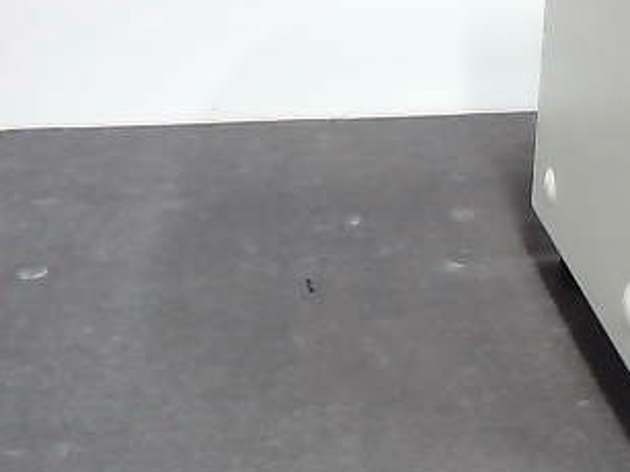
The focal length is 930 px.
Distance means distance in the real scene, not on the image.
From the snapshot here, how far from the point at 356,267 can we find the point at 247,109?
10.39 inches

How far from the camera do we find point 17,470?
35.7 centimetres

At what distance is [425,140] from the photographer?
27.02 inches

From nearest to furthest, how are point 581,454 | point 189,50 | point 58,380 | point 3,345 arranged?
point 581,454
point 58,380
point 3,345
point 189,50

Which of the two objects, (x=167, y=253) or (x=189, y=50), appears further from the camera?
(x=189, y=50)

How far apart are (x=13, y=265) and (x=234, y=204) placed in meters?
0.134

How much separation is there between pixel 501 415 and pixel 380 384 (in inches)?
2.19

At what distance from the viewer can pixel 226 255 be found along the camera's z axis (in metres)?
0.523

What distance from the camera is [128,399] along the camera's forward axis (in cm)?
39.7

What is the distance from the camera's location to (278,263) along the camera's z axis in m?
0.512

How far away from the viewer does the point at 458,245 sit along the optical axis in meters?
0.520

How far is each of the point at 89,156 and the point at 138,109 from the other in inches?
2.59

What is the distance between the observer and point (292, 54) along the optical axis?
0.714 metres

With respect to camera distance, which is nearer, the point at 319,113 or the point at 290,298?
the point at 290,298

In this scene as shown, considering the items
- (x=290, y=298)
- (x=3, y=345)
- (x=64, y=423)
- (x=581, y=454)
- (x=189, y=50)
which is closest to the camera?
(x=581, y=454)

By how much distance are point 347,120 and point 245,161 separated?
0.113 m

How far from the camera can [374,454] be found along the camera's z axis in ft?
1.150

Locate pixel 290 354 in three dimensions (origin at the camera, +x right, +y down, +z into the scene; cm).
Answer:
(-1.1, 5.3, 42.4)

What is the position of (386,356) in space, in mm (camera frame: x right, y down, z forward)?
(32, 54, 417)

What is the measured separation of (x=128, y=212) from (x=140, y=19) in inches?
7.06

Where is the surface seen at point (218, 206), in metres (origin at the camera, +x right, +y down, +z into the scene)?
(-0.058, -0.017, 0.589)

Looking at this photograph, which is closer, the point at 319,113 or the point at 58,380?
the point at 58,380

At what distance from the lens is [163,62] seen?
0.714 metres
